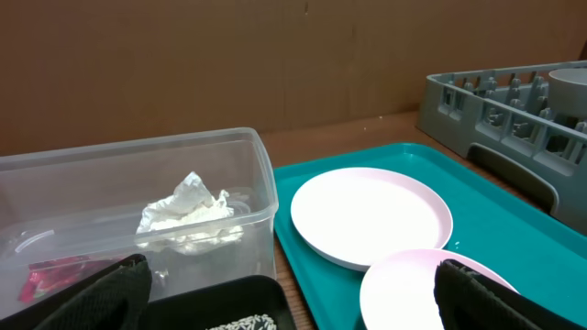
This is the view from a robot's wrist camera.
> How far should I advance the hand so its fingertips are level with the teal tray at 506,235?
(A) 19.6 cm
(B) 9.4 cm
A
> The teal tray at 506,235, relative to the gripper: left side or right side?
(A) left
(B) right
B
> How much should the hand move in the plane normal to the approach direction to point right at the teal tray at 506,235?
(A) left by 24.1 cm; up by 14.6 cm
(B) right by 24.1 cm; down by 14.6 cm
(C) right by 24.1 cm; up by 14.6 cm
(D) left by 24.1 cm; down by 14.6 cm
B
